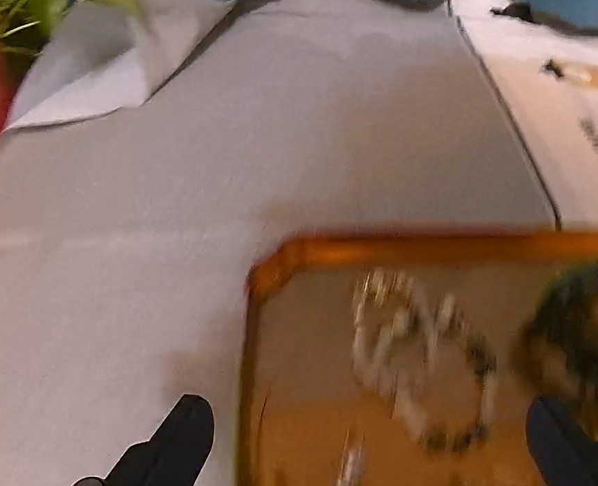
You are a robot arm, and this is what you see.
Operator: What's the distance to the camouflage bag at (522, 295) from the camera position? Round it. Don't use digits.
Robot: camouflage bag not visible
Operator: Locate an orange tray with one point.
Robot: (442, 248)
